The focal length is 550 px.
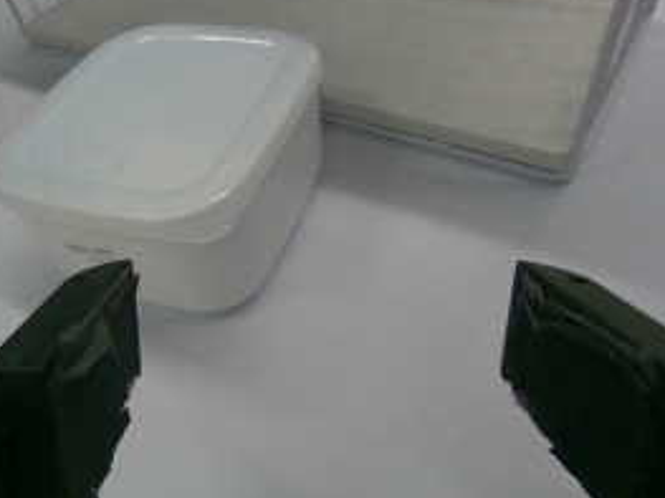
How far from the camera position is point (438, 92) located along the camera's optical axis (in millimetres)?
287

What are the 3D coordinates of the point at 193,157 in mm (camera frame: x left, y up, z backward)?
(50, 33, -194)

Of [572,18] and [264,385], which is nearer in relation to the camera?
[264,385]

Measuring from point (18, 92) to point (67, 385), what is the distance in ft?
1.209

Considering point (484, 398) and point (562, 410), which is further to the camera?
point (484, 398)

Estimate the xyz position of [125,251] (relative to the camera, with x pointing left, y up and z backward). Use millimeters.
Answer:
(76, -1, -196)

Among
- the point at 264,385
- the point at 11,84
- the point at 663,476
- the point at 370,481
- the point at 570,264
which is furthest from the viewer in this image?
the point at 11,84

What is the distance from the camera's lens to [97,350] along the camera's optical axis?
75mm

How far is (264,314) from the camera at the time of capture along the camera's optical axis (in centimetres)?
22.5

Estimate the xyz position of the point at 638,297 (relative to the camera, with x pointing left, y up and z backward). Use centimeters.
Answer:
(-11.4, -1.8, -21.8)

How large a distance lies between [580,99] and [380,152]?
0.095 m

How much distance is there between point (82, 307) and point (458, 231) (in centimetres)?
19.2

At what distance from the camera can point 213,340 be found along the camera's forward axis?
0.715 feet

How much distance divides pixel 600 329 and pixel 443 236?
0.544 feet

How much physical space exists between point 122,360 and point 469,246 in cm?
18.1

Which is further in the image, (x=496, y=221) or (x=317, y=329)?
(x=496, y=221)

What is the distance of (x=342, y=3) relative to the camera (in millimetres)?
361

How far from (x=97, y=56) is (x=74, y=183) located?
0.291 ft

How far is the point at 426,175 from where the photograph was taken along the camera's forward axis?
270 mm

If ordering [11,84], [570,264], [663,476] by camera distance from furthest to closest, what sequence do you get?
[11,84], [570,264], [663,476]

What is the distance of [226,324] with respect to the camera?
0.222m

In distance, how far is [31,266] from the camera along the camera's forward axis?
252mm

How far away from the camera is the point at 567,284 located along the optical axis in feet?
0.300
